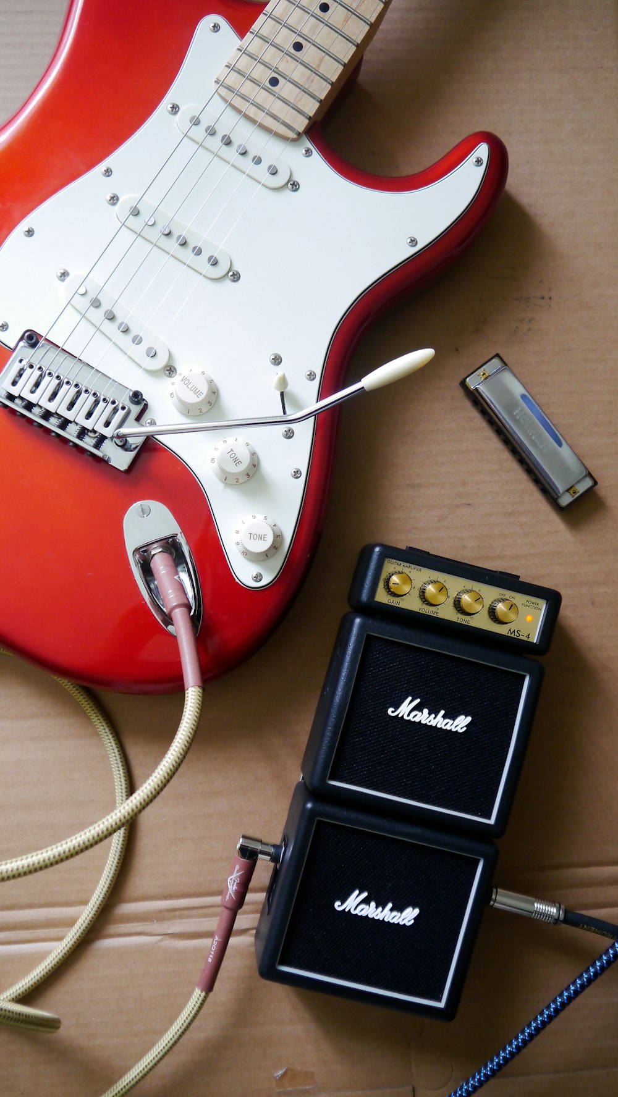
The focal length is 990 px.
Query: Is the black speaker cloth at column 370, row 936 nearer to the camera than the silver harmonica at column 528, row 431, or the other way round?
Result: the black speaker cloth
Query: Say the depth of the gold control panel at column 461, row 599. A rough figure will do. Don't use digits.
Result: fifty-three centimetres
Query: So how far away from us is the black mini marshall amplifier at column 407, row 782 in this picture? A rough figure will do. Don't use digits.
Result: fifty-three centimetres
Query: Could you check if the metal cable connector at column 527, row 906 is closer to the camera than 30 centimetres?
Result: no
Query: Quick one: depth of the amplifier control panel at column 455, row 596? A rough figure will do. Don't use digits.
Result: fifty-four centimetres
Query: What distance is the surface at column 306, row 209 from the camera at? A rough figure will do. Don't use digits.
Result: fifty-seven centimetres
Query: Estimate the camera's range to the surface at column 130, row 708. A rough figure will do. Don't use digits.
Result: sixty-one centimetres
